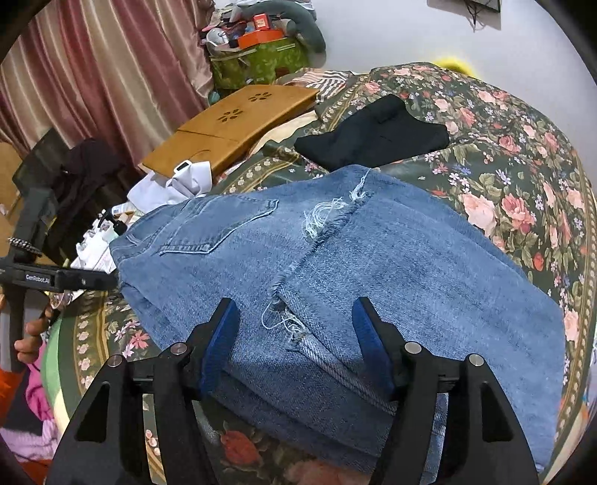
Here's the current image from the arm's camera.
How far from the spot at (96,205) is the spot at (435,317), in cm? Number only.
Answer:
154.9
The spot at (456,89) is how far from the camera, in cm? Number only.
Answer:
38.3
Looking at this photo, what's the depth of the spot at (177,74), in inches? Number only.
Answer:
41.8
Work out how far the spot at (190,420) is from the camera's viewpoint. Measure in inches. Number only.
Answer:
1.8
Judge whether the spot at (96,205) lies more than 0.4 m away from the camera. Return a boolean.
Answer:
True
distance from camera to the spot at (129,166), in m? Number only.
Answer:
1.140
